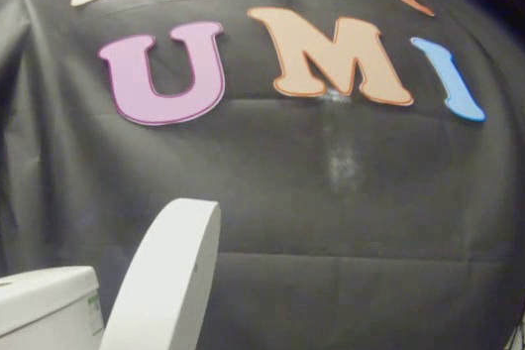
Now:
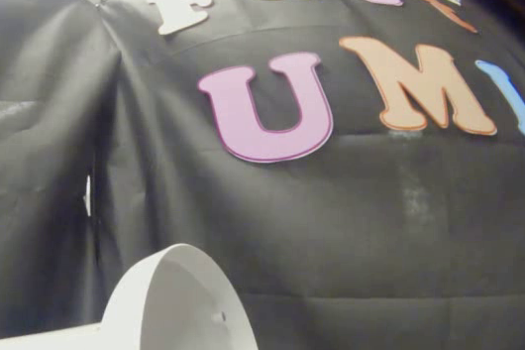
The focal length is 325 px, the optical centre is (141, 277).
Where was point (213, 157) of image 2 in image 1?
[107, 120]
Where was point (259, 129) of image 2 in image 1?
[151, 93]
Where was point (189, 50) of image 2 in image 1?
[96, 20]
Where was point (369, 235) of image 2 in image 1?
[253, 194]
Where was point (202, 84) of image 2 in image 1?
[103, 52]
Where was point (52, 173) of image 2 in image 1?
out of view
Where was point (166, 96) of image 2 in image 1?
[69, 64]
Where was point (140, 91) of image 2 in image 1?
[45, 59]
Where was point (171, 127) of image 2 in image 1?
[71, 92]
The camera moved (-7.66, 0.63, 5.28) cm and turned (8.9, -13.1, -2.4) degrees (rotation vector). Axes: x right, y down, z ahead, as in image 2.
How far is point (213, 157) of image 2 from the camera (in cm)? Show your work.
In image 1: (107, 120)
Lens distortion: too large to triangulate
Estimated depth ≈ 74.5 cm
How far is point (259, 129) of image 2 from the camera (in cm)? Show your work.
In image 1: (151, 93)
Lens distortion: too large to triangulate
Estimated depth ≈ 67.6 cm
